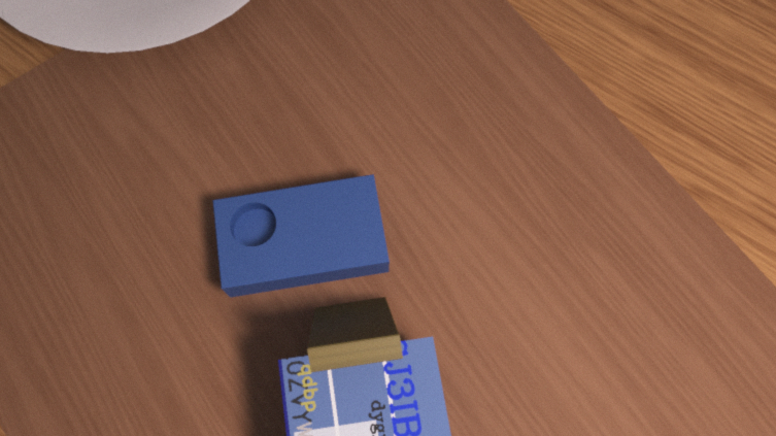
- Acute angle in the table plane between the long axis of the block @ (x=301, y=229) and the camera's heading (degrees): 79
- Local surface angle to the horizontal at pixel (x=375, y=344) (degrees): 23
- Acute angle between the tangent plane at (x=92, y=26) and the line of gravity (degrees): 74
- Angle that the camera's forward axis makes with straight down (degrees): 20
